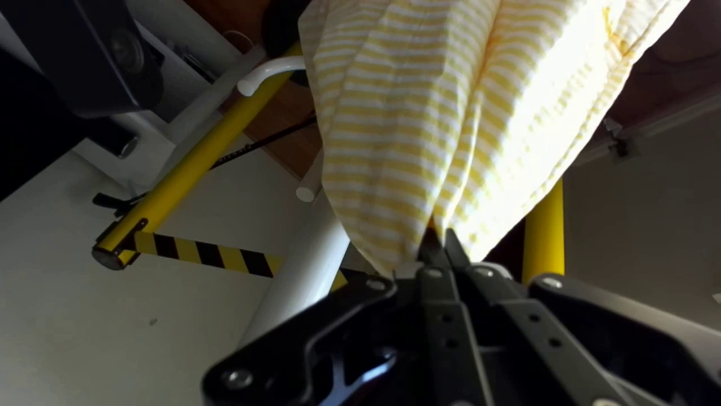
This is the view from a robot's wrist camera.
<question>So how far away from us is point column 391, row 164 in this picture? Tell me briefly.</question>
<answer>Maybe 16.7 cm.</answer>
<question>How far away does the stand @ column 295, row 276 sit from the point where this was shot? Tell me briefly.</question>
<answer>About 27.5 cm.</answer>
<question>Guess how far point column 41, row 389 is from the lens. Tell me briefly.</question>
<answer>Roughly 116.4 cm from the viewpoint.</answer>
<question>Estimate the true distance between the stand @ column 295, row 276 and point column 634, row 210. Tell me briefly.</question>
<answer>approx 122.0 cm</answer>
